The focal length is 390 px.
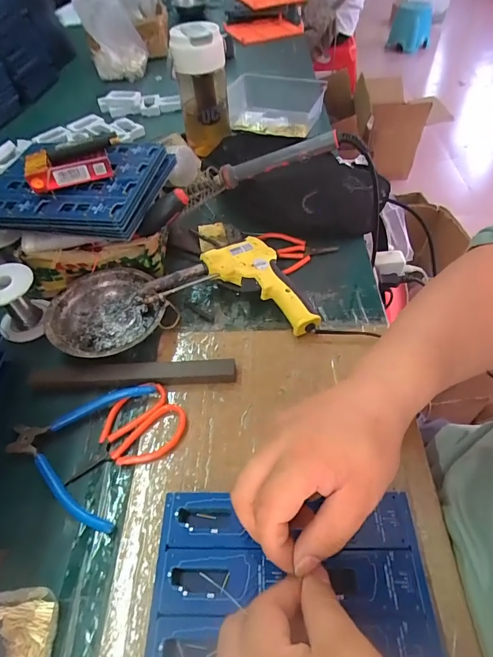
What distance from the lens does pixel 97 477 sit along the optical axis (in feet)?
1.152

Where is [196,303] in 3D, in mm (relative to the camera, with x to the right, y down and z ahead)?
(-62, -30, 476)

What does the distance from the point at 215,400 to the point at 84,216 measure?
23.6 centimetres

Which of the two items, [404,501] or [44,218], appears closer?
[404,501]

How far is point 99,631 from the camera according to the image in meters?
0.282

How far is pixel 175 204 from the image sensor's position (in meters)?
0.441

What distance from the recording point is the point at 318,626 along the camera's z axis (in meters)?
0.198

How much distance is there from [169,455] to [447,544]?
0.241m

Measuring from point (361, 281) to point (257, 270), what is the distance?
134mm

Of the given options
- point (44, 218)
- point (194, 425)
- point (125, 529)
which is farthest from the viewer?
point (44, 218)

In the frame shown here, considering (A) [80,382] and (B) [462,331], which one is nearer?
(B) [462,331]

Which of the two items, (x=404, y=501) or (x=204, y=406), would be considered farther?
(x=204, y=406)

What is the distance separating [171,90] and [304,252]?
63.8cm

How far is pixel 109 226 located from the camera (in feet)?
1.345

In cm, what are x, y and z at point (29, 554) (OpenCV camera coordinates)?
(-17.6, 18.4, 31.5)

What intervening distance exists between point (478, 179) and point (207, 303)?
7.190 feet

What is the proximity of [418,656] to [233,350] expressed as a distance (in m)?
0.286

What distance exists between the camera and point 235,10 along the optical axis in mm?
1058

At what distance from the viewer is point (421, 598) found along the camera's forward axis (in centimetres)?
26.8

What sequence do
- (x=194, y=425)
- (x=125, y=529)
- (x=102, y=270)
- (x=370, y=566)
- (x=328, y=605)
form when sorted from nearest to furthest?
(x=328, y=605)
(x=370, y=566)
(x=125, y=529)
(x=194, y=425)
(x=102, y=270)

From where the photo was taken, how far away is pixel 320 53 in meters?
1.718

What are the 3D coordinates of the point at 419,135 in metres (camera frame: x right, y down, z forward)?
(0.748, -0.839, 1.682)

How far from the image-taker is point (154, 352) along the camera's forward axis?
0.437 m
